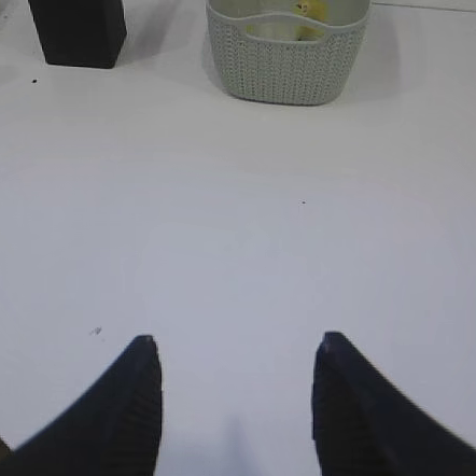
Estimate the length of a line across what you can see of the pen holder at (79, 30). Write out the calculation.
Real size: about 9.4 cm
Edge pixels: (38, 34), (126, 34)
Size in the image = 126 - 38 = 88 px
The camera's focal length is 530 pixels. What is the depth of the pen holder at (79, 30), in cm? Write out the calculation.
Distance = focal length * real size / size in the image = 530 * 9.4 / 88 = 56.6 cm
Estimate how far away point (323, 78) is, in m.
0.501
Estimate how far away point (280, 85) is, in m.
0.510
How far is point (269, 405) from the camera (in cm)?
34.0
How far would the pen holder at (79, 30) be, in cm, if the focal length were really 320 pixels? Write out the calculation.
Distance = focal length * real size / size in the image = 320 * 9.4 / 88 = 34.2 cm
